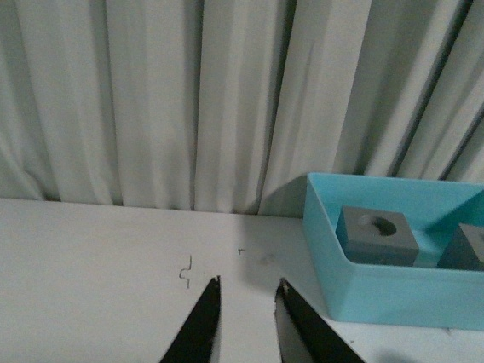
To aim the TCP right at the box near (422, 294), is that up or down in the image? It's down.
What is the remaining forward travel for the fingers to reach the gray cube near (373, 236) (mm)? Approx. 301mm.
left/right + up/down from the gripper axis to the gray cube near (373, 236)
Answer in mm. It's 211mm to the right and 191mm down.
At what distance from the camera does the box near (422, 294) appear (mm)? Roughly 396mm from the viewpoint.
